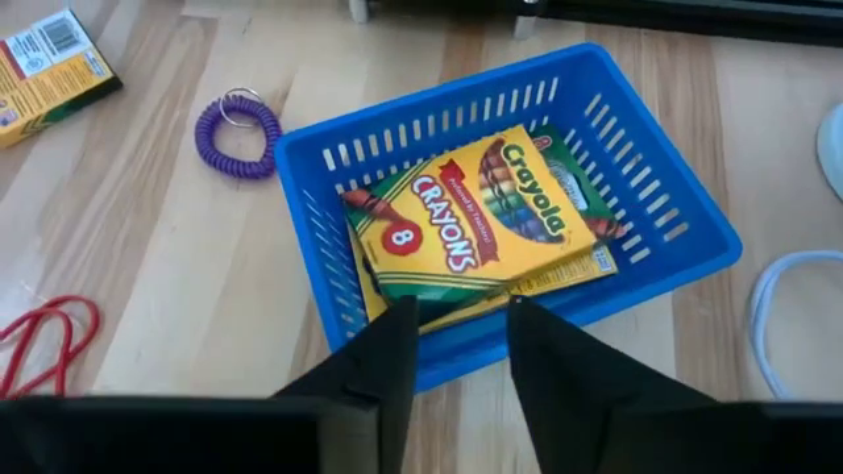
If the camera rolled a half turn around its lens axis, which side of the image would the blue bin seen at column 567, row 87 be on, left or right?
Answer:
left
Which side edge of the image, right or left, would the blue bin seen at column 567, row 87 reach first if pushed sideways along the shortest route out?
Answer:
right
